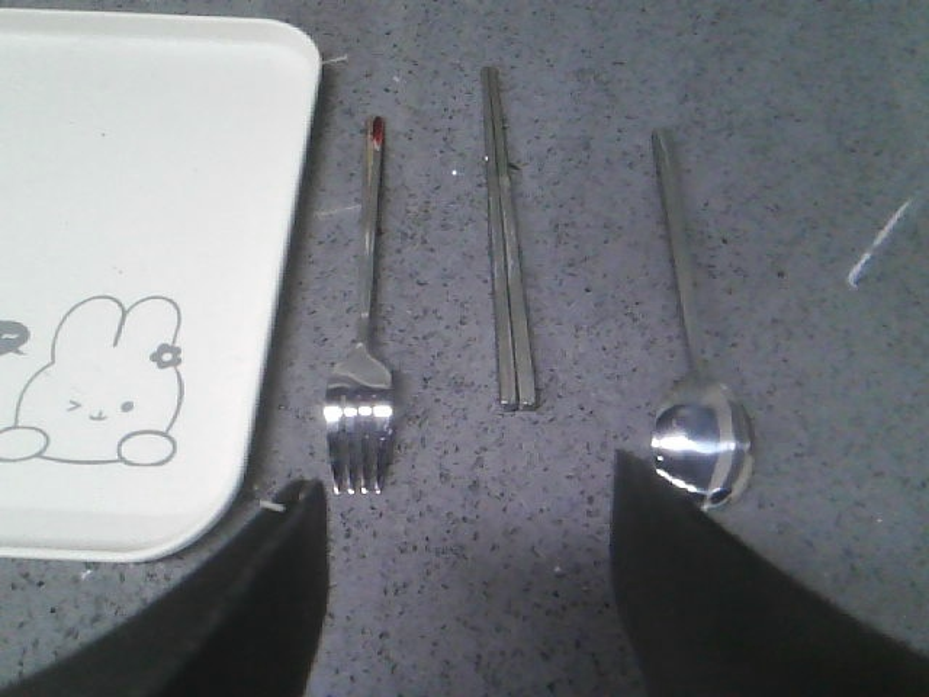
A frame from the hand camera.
**Question:** fingertips to the fork, forward component along the tool axis only?
**Answer:** It's 14.8 centimeters.

**Question:** how much to move the arm left or right and up or down so it lines up with the spoon handle at (662, 148)
**Answer:** That's 9.1 centimeters to the right and 3.3 centimeters up.

**Question:** What distance along the pointing axis separates the jaws from the spoon handle at (662, 148)?
**Answer:** 25.1 centimeters.

**Question:** What direction, left or right, puts the gripper in line with the fork?
**Answer:** Going by the photo, left.

